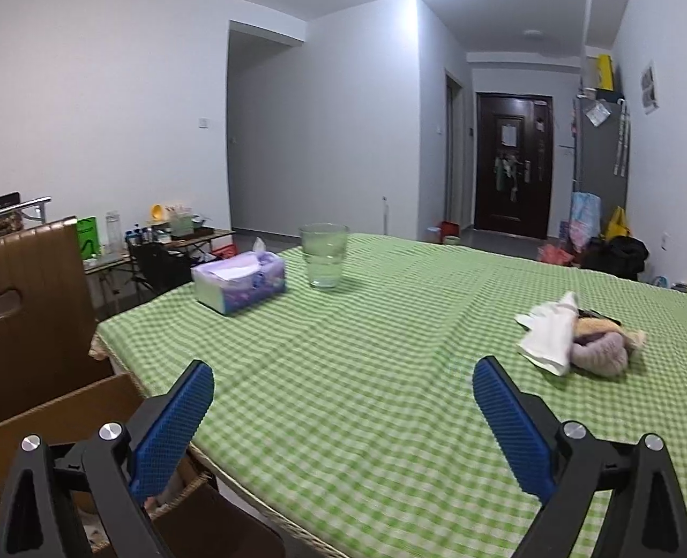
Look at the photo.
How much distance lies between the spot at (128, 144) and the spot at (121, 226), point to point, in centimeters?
63

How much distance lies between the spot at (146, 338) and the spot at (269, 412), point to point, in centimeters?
23

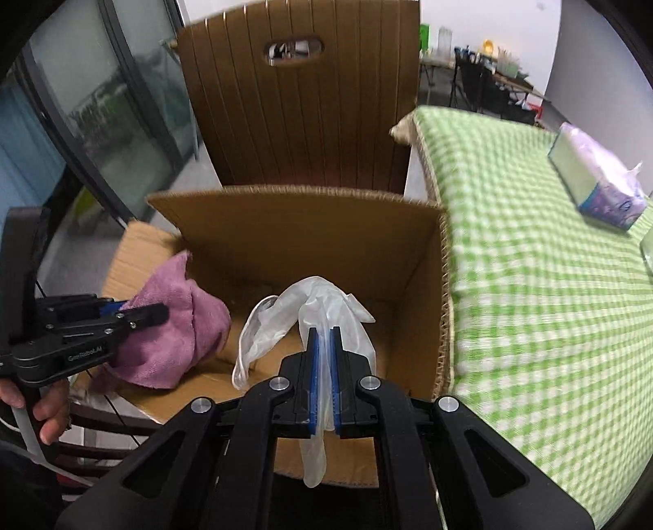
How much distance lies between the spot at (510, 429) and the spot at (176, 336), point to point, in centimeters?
26

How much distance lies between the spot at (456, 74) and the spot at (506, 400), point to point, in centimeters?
179

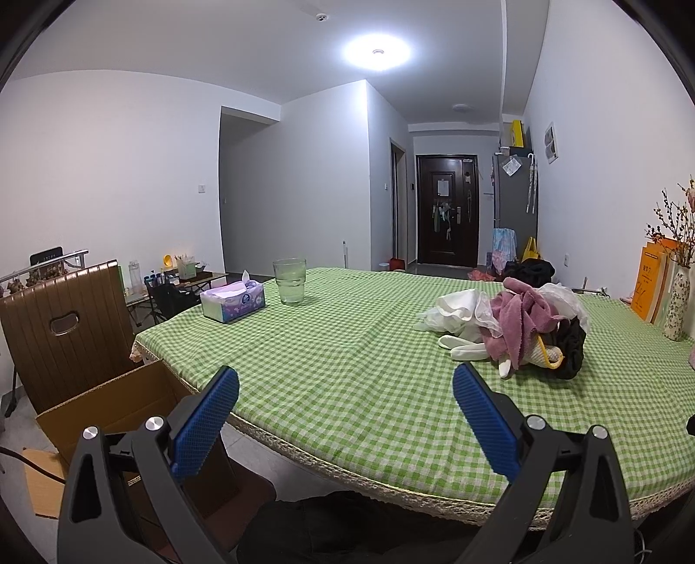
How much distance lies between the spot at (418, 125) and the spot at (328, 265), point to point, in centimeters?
330

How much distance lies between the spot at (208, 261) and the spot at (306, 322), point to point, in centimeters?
266

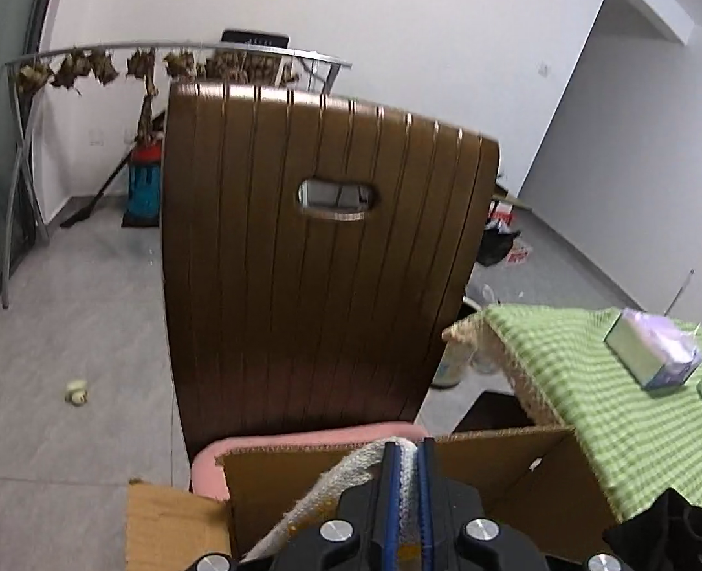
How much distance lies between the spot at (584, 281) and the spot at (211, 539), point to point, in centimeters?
329

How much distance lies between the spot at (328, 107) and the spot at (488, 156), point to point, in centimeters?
21

